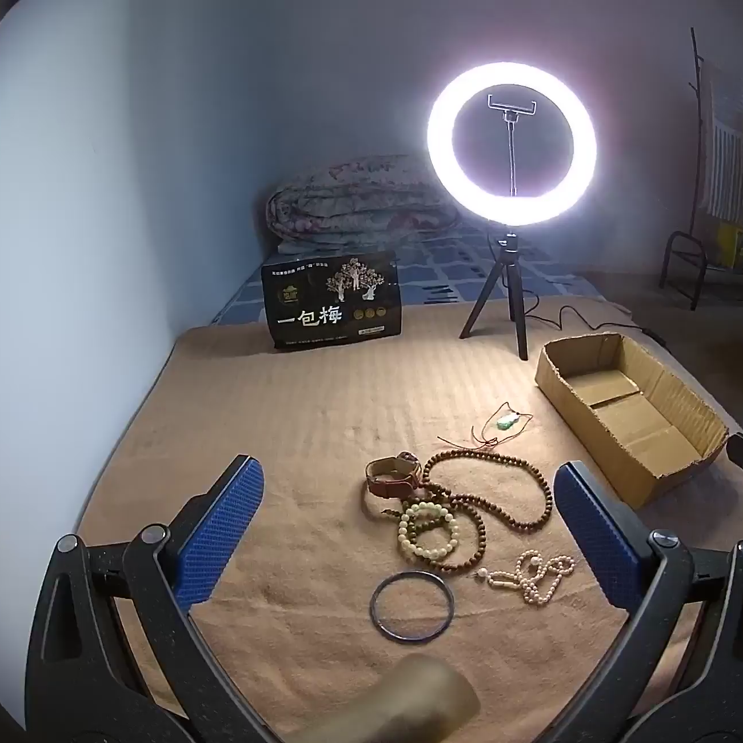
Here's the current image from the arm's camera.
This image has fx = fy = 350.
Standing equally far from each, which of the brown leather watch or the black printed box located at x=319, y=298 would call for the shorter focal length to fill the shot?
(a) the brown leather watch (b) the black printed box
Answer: b
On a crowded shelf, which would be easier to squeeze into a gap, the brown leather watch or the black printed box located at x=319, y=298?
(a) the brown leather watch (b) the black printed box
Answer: a
